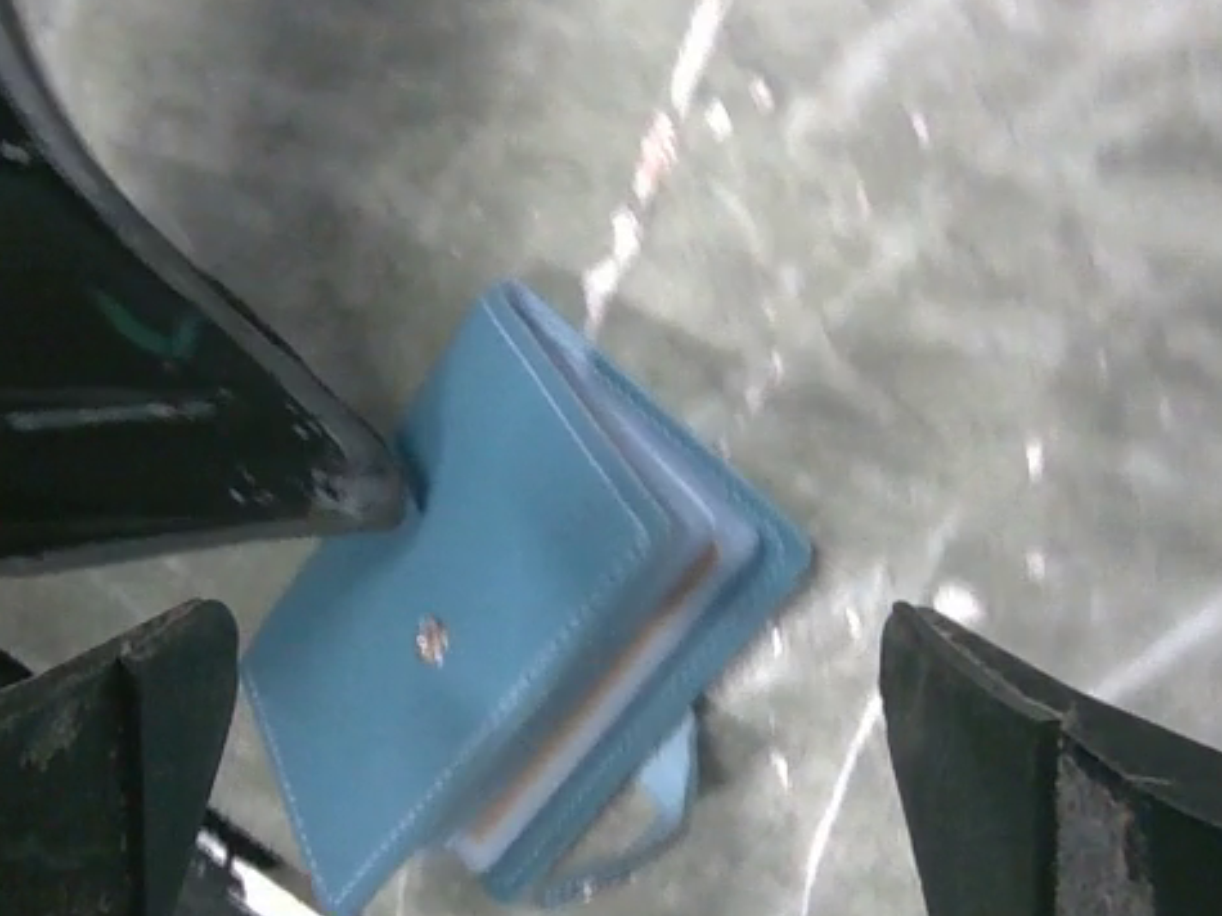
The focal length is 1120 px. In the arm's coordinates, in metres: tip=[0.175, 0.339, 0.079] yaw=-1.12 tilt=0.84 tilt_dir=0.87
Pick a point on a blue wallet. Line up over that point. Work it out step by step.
Blue wallet: at (492, 652)
Where the gripper would land: (670, 578)
Error right in the picture ≈ -0.032 m
Error up in the picture ≈ -0.015 m
Picture right, in the arm's axes = (cos(yaw), sin(yaw)) = (cos(-1.12), sin(-1.12)) = (0.436, -0.900)
Picture up, in the arm's axes = (-sin(yaw), cos(yaw)) = (0.900, 0.436)
Move = error right × picture right + error up × picture up = -0.032 × (0.436, -0.900) + (-0.015) × (0.900, 0.436) = (-0.027, 0.022) m
New position = tip + move = (0.175, 0.339) + (-0.027, 0.022) = (0.148, 0.361) m
Length of the move = √((-0.027)² + 0.022²) = 0.035 m
Lined up before moving (within 0.02 m)? 0.035 ≥ 0.02, so no
